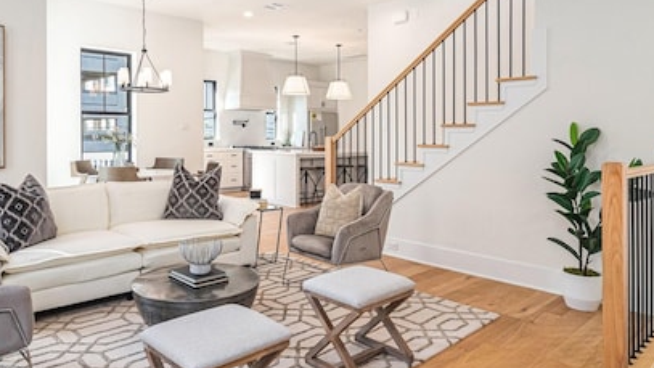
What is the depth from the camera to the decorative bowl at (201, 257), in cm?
290.4
